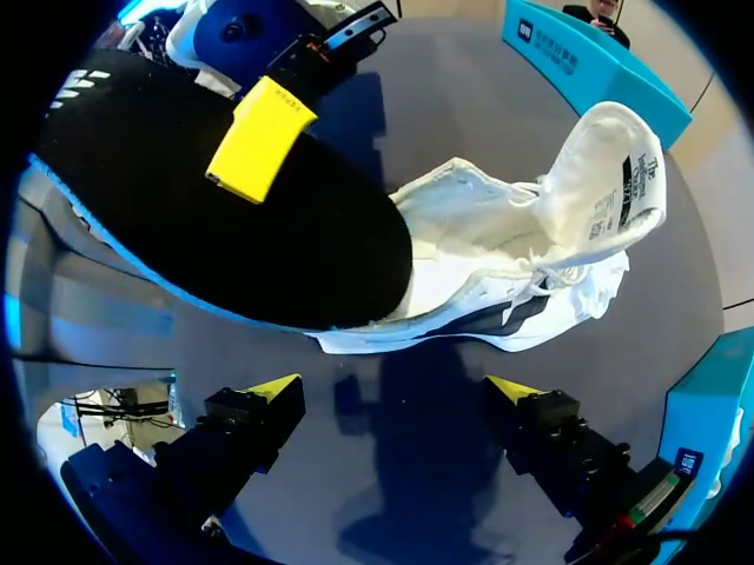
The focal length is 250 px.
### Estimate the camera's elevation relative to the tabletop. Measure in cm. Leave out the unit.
20.8

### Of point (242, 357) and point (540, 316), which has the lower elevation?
point (242, 357)

